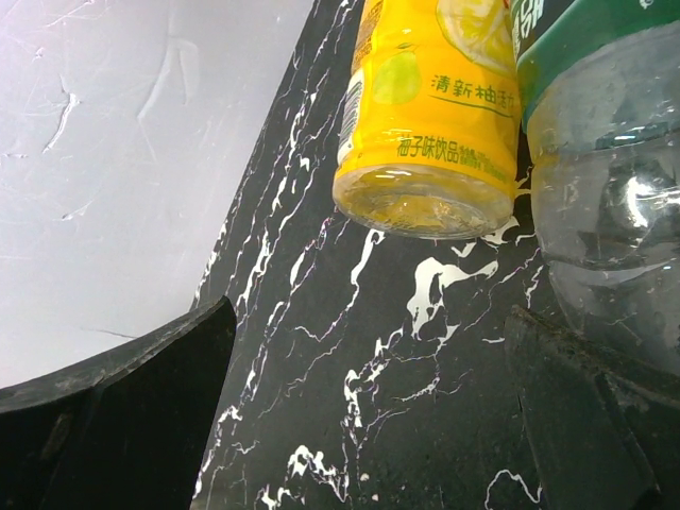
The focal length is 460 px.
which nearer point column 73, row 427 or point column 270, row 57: point column 73, row 427
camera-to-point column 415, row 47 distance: 15.2 cm
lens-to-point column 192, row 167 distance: 46.0 cm
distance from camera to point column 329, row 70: 33.0 cm
